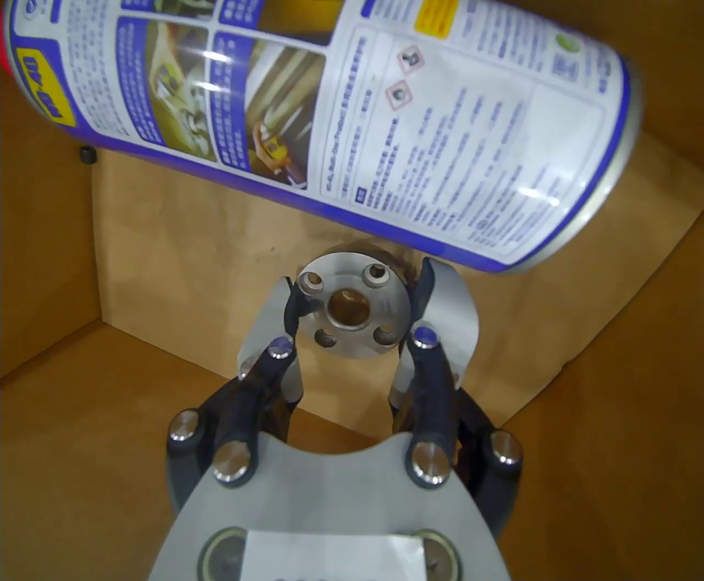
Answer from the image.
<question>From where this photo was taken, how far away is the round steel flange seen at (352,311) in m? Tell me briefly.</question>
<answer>Approximately 0.110 metres.</answer>
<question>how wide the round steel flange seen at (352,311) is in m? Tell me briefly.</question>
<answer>About 0.038 metres.</answer>
